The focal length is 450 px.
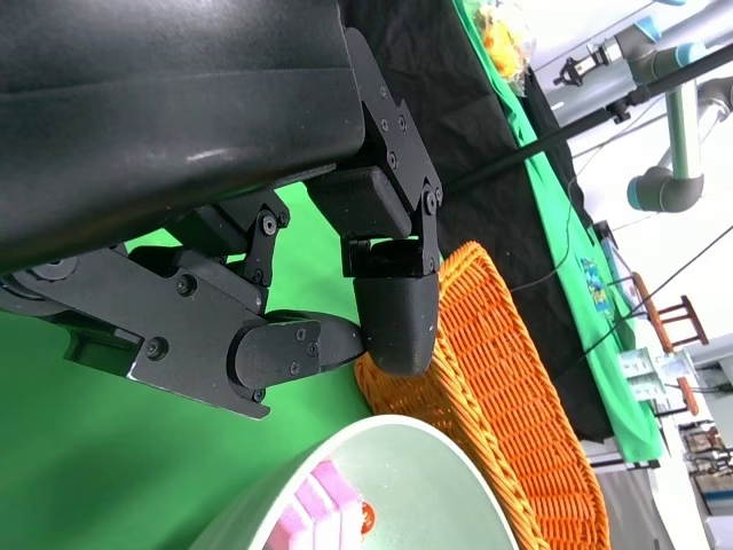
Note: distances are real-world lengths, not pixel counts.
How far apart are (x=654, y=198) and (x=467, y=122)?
0.858m

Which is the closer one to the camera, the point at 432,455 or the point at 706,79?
the point at 432,455

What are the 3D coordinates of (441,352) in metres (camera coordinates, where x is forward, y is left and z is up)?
(0.277, -0.041, -0.047)

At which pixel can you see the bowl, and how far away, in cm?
(447, 460), 22.4 cm

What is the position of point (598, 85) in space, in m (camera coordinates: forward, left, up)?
(1.482, -0.744, 0.634)

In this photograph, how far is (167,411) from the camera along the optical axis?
209 millimetres

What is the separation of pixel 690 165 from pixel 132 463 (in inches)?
59.27

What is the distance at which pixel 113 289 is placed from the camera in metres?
0.074

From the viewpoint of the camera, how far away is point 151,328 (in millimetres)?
80

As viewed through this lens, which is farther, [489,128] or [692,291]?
[692,291]

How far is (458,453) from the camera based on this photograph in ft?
0.720

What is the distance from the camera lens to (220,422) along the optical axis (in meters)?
0.232

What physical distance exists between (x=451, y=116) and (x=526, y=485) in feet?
2.177

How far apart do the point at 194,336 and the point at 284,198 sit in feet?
0.887

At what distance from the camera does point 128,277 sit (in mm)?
76

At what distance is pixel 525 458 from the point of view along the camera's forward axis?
43.6cm

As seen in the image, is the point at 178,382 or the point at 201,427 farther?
the point at 201,427

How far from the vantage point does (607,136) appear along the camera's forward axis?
175.3 centimetres
